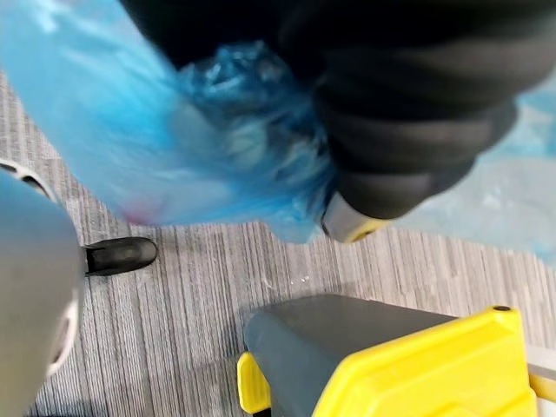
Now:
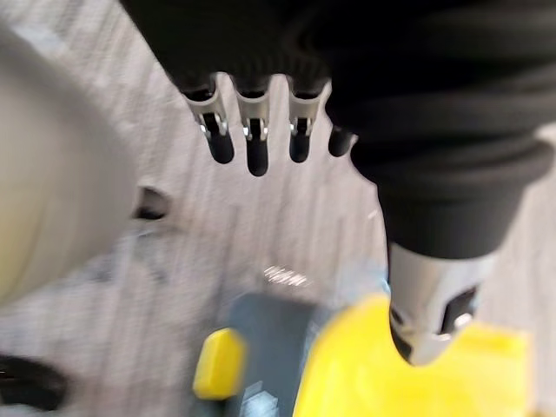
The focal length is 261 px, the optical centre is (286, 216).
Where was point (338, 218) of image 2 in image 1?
hidden
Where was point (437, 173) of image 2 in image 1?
on the gripper
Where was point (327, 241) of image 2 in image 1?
hidden
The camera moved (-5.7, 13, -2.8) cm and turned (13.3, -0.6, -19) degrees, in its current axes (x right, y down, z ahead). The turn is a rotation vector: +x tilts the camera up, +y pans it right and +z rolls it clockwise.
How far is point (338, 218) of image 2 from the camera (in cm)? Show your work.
Match in image 1: hidden, so can't triangulate
Depth ≈ 71.3 cm
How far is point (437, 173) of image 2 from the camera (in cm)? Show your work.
Match in image 1: it moves with the camera, so can't triangulate
Depth ≈ 5.6 cm
